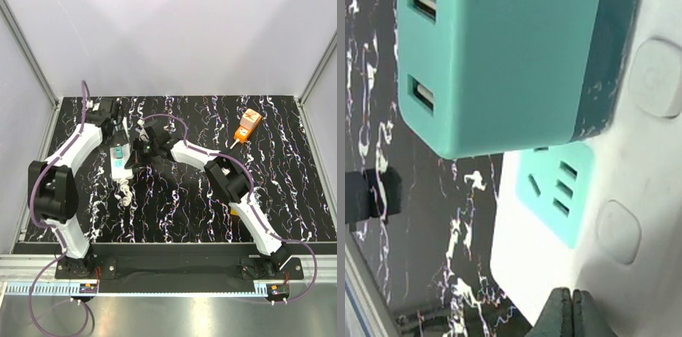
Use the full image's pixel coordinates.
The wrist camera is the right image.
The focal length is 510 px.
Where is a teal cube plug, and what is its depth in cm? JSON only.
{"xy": [503, 40], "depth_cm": 9.3}
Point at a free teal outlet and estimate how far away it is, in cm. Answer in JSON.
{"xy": [555, 189], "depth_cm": 15.1}
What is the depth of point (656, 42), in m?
0.107
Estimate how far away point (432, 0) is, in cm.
9.3
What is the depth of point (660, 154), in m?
0.115
